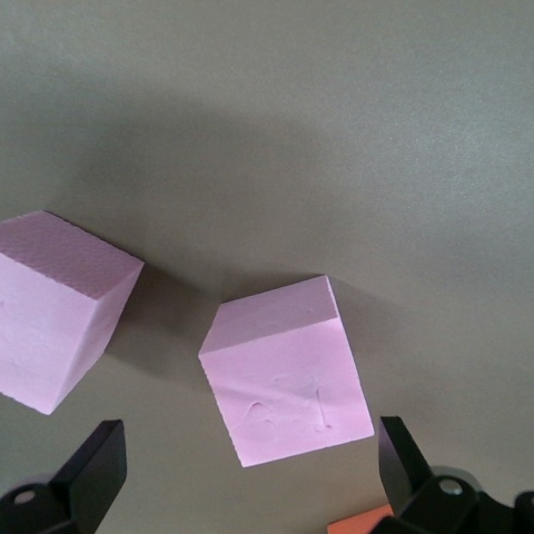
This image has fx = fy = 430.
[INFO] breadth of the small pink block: 2.4 inches
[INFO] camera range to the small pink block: 7.3 inches
